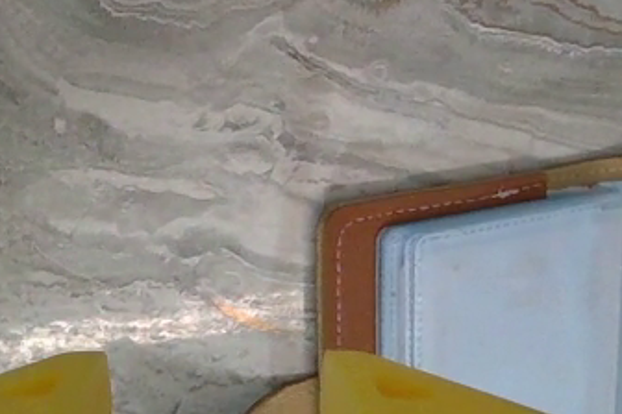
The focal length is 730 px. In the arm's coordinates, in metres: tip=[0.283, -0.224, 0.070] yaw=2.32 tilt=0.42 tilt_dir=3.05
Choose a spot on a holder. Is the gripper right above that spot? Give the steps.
Holder: pixel (530, 294)
Where the gripper would land: (127, 249)
Gap right in the picture ≈ 0.090 m
Gap up in the picture ≈ -0.017 m
Picture right, in the arm's axes = (cos(yaw), sin(yaw)) = (cos(2.32), sin(2.32)) = (-0.681, 0.732)
Picture up, in the arm's axes = (-sin(yaw), cos(yaw)) = (-0.732, -0.681)
Move = gap right × picture right + gap up × picture up = 0.090 × (-0.681, 0.732) + (-0.017) × (-0.732, -0.681) = (-0.049, 0.077) m
New position = tip + move = (0.283, -0.224) + (-0.049, 0.077) = (0.234, -0.147) m
Length of the move = √((-0.049)² + 0.077²) = 0.091 m
Lined up (within 0.02 m)? 0.091 ≥ 0.02, so no
